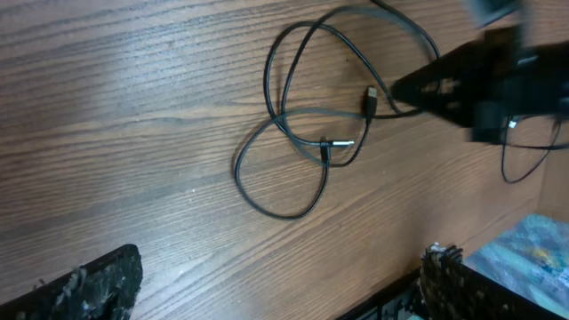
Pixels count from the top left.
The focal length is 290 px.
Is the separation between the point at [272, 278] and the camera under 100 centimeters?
Yes
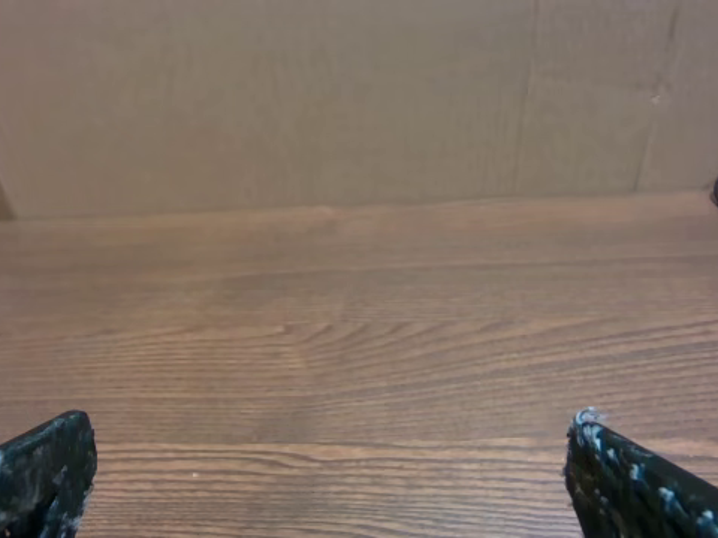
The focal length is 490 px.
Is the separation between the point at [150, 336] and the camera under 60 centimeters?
Yes
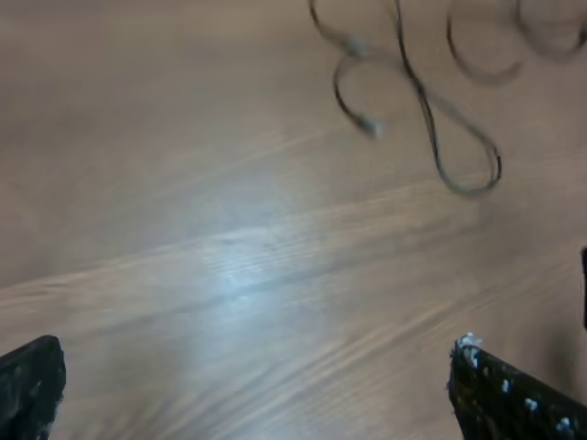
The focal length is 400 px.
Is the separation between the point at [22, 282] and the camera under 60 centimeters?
Yes
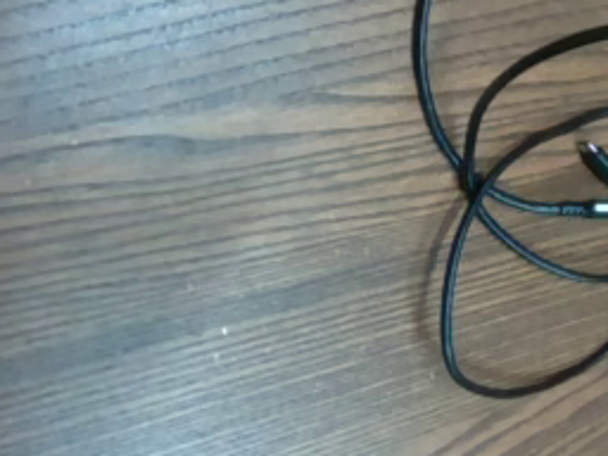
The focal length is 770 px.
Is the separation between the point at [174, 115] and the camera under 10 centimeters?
No
